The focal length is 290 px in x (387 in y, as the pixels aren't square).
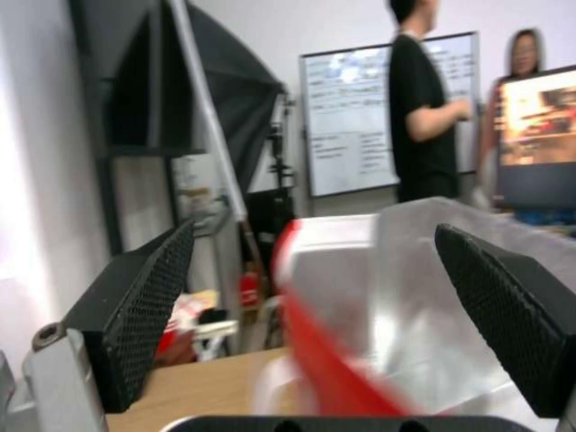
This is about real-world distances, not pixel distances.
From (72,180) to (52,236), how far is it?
0.541 ft

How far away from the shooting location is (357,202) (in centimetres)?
268.7

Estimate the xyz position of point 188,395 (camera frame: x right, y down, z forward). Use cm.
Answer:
(-19.9, 26.5, 57.1)

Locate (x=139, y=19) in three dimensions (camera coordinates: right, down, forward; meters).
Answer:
(-0.500, -0.496, 0.958)

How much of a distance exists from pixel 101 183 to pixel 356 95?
1978 millimetres

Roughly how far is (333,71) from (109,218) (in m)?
1.876

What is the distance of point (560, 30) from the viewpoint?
256.3cm

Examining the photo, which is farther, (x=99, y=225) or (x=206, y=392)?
(x=99, y=225)

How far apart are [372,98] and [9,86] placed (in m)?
2.315

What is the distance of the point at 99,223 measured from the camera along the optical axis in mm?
1051

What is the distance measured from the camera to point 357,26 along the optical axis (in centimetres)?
247.2

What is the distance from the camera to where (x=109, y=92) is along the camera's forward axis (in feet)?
2.948

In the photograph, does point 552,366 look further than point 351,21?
No

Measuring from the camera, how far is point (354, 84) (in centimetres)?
241.2

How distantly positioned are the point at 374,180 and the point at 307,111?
0.773m

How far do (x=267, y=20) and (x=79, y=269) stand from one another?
80.24 inches

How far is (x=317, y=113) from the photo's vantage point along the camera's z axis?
94.27 inches

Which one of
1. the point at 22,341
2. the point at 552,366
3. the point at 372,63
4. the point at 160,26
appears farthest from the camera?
the point at 372,63

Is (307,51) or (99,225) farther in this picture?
(307,51)

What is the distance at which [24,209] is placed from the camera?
0.695 m

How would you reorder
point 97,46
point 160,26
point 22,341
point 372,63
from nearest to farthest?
point 22,341
point 97,46
point 160,26
point 372,63

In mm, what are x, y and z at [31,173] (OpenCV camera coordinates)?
(-639, -81, 711)

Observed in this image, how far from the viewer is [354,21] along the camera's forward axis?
2463 millimetres
